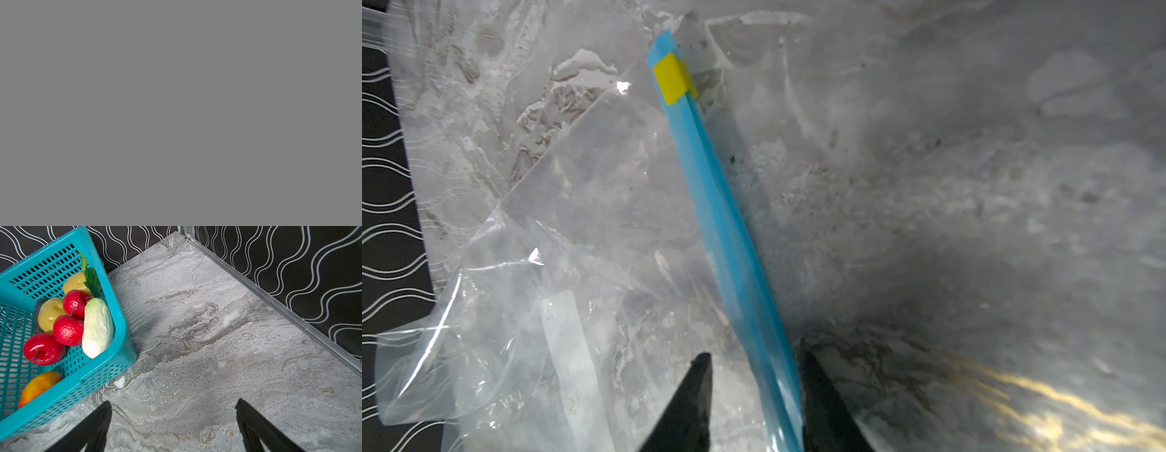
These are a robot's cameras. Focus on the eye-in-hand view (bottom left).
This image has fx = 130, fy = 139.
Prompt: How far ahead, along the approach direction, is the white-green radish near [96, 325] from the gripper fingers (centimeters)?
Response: ~15.3 cm

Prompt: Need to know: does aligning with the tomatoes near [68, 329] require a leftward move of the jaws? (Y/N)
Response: Y

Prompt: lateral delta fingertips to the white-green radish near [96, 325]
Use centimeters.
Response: 13.9 cm to the left

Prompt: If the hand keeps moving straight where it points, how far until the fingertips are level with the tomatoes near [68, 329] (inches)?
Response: ~6.1 in

